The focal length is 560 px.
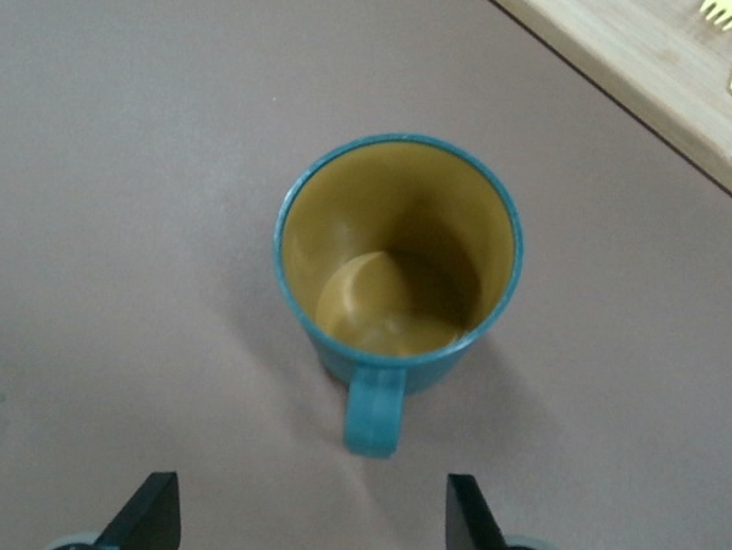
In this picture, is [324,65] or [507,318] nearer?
[507,318]

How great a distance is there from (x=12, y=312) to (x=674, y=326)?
1.092 ft

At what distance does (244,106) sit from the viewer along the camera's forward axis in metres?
0.325

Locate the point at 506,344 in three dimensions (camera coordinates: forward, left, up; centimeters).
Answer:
(27.2, -6.8, -3.4)

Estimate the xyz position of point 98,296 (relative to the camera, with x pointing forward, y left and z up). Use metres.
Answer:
(0.283, 0.138, -0.011)

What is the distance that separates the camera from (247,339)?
0.274 metres

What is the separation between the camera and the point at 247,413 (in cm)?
26.1

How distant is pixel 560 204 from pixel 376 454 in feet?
0.592

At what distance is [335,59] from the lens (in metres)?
0.336

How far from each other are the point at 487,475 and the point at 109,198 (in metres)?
0.243

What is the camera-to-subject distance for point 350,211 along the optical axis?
9.42 inches

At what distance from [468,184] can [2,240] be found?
9.87 inches

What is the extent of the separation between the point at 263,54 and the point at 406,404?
0.732 feet

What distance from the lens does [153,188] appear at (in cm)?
30.6

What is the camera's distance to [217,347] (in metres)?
0.273

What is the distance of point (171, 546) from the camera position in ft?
0.471

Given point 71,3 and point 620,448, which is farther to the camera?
point 71,3

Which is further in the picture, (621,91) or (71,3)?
(71,3)

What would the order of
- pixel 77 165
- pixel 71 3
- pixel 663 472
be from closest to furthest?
pixel 663 472 → pixel 77 165 → pixel 71 3

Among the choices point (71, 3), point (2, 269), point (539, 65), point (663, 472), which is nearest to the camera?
point (663, 472)

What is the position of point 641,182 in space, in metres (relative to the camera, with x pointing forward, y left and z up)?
(0.305, -0.147, 0.049)

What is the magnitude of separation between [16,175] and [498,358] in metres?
0.281

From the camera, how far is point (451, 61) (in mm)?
335
